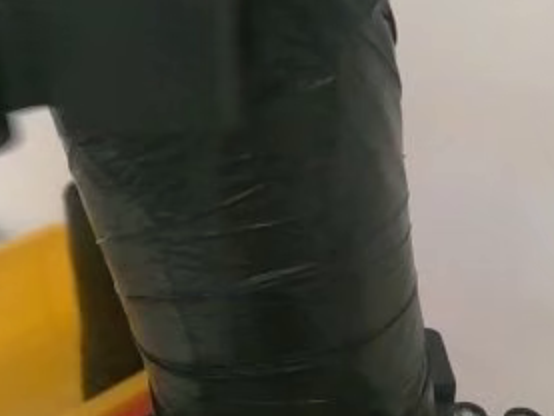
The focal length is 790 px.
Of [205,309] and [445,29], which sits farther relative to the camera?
[445,29]

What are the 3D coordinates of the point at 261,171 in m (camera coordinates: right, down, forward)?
(-0.002, -0.005, 0.104)

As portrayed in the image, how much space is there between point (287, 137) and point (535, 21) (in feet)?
0.689

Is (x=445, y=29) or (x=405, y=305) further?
(x=445, y=29)

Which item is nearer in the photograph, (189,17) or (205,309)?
(189,17)

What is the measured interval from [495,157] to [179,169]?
0.754 ft

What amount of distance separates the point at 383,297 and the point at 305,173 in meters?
0.026

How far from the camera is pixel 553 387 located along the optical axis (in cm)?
31.9

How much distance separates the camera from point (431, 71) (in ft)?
1.057

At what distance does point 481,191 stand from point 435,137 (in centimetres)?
3.0

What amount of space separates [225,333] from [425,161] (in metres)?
0.233

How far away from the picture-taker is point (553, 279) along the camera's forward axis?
1.007 feet

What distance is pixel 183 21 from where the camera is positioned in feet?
0.289

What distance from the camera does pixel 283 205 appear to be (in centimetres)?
10.7

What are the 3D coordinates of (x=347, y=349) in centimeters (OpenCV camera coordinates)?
(1.1, 2.1, 11.9)

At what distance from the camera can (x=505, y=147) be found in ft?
1.007

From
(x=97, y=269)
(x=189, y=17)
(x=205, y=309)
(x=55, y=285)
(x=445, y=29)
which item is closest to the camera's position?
(x=189, y=17)

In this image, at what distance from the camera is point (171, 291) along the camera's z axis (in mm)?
116

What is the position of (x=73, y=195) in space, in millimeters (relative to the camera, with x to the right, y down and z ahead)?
(-101, -6, 390)

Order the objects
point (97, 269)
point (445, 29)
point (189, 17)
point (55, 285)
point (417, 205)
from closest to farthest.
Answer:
point (189, 17)
point (445, 29)
point (417, 205)
point (97, 269)
point (55, 285)

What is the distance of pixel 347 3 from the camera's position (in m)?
0.099

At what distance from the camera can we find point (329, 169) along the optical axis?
0.107m

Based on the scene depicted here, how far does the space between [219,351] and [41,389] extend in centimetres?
41.2
